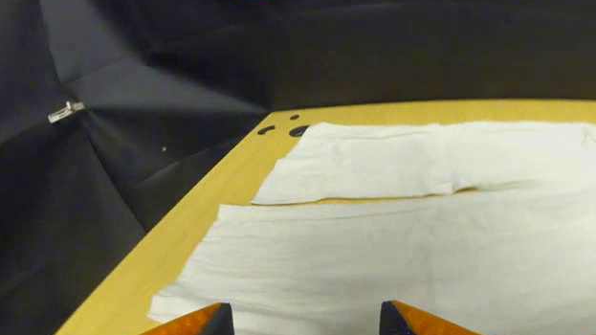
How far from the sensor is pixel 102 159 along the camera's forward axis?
28.22 inches

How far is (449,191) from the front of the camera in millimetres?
365

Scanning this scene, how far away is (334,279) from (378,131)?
1.172ft

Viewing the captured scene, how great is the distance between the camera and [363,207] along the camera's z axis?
386 millimetres

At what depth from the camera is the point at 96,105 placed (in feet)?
2.197

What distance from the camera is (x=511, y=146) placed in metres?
0.408

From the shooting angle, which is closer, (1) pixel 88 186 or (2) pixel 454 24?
(2) pixel 454 24

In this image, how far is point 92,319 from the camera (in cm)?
29.4

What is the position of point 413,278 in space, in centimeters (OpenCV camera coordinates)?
(11.2, 12.2, 26.5)

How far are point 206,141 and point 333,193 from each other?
1.702 feet

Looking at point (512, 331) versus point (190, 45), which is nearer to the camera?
point (512, 331)

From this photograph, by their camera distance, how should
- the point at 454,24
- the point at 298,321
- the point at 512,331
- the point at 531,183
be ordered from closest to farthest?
the point at 512,331, the point at 298,321, the point at 531,183, the point at 454,24

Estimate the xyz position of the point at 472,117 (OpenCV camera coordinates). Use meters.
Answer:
(0.342, -0.113, 0.526)

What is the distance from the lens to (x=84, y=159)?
2.200ft

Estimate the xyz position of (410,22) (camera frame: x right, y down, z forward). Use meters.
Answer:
(0.205, -0.301, 0.475)

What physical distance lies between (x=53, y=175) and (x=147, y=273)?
1.689 feet

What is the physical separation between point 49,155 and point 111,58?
0.328 meters

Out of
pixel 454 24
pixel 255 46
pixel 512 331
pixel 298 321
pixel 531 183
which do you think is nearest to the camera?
pixel 512 331

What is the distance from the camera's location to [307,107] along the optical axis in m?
0.740

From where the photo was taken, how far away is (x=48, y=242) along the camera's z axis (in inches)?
23.57

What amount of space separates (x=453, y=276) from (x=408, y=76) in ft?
1.531

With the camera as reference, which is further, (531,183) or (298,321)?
(531,183)

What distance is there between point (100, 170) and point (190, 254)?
515mm
